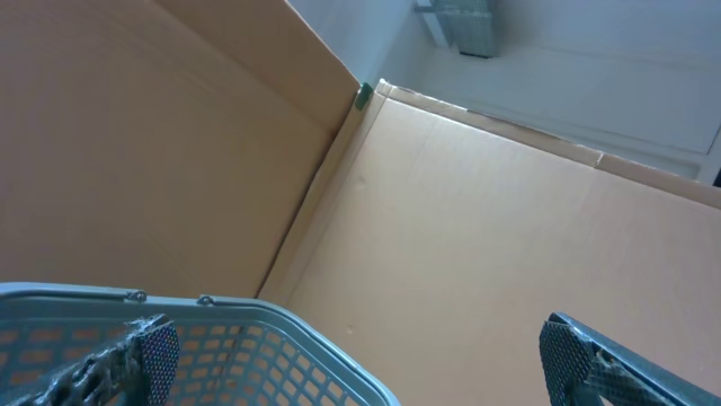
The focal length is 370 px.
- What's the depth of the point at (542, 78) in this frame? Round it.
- 252 cm
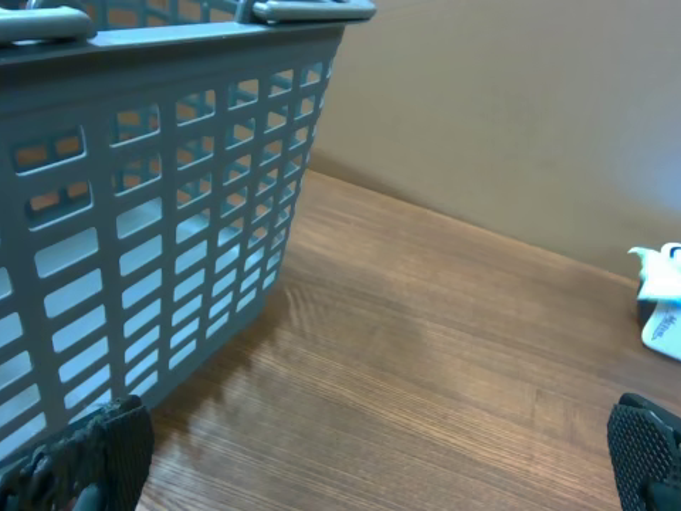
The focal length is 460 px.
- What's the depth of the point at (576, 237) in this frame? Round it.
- 62 cm
